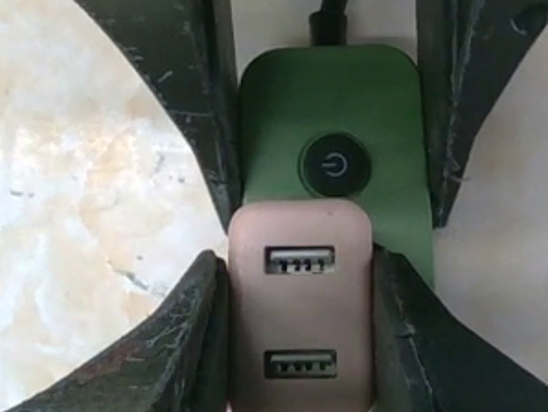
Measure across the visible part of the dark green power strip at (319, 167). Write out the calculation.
Real size ~ 4.3 cm
Edges: (245, 171), (423, 162)
Size in the image = sqrt((423 - 245)**2 + (171 - 162)**2) = 178 px
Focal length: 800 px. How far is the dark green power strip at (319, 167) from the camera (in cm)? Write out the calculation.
Distance from the camera = focal length * real size / size in the image = 800 * 4.3 / 178 = 19.3 cm
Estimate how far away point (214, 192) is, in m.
0.19
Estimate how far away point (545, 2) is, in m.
0.14
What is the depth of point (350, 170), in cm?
19.2
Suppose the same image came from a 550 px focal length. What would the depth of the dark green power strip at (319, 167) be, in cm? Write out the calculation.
Distance from the camera = focal length * real size / size in the image = 550 * 4.3 / 178 = 13.3 cm
